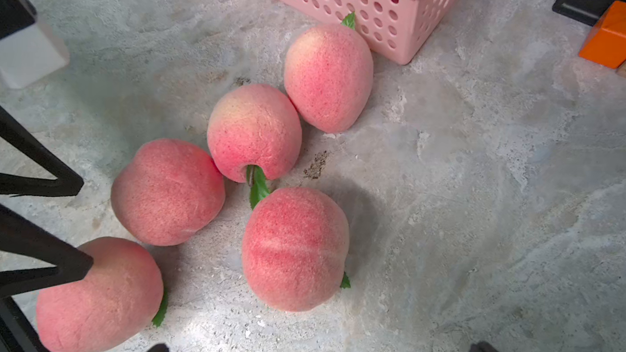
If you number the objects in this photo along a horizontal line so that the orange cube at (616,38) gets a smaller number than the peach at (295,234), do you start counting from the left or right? right
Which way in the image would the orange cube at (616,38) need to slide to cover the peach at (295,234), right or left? left
